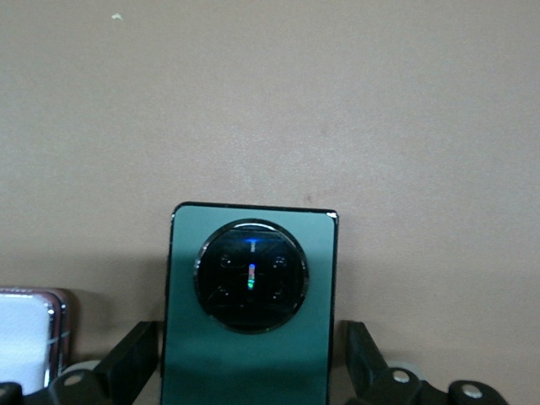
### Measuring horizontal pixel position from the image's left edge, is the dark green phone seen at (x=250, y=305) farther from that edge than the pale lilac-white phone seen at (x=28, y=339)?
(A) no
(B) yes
B

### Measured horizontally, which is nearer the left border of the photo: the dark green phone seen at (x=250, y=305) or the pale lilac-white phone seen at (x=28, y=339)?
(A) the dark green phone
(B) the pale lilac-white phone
B

